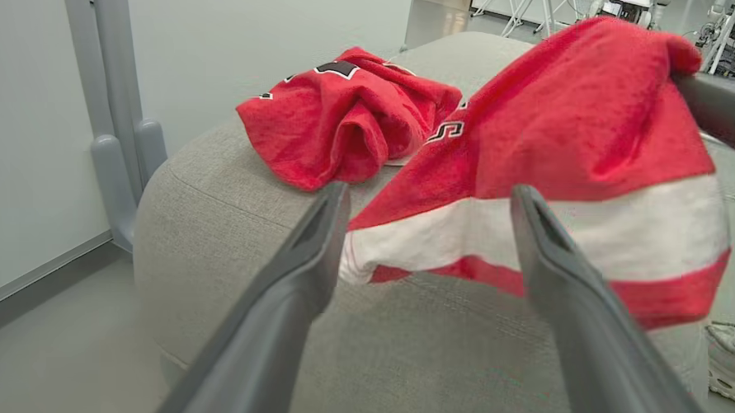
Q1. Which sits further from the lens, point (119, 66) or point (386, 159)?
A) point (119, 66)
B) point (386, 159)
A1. A) point (119, 66)

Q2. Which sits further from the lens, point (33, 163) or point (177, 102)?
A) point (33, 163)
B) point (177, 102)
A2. B) point (177, 102)

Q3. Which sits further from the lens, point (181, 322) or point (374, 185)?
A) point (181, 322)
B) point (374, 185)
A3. A) point (181, 322)

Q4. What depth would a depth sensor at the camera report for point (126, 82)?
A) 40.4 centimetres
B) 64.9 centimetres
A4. B) 64.9 centimetres

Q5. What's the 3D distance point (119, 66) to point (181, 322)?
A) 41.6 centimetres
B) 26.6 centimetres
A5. A) 41.6 centimetres

